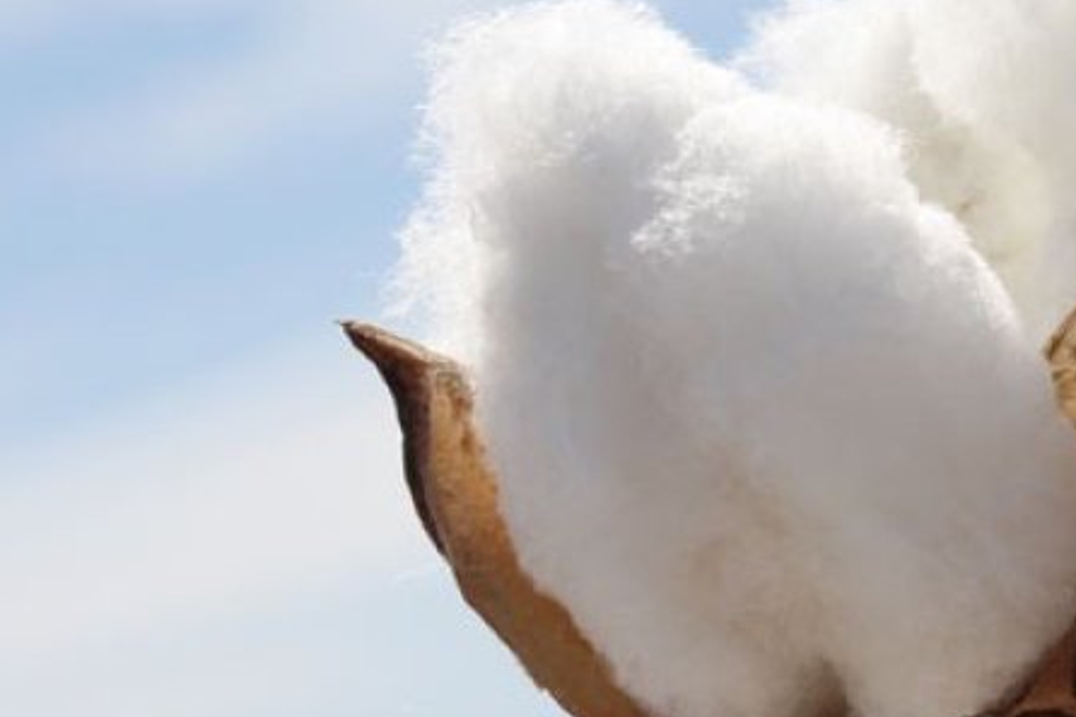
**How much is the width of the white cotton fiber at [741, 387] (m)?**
0.040

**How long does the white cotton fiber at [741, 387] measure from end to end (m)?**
0.062

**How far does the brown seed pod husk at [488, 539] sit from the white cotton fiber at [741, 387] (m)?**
0.036

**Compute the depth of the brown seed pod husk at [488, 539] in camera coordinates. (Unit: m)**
0.437

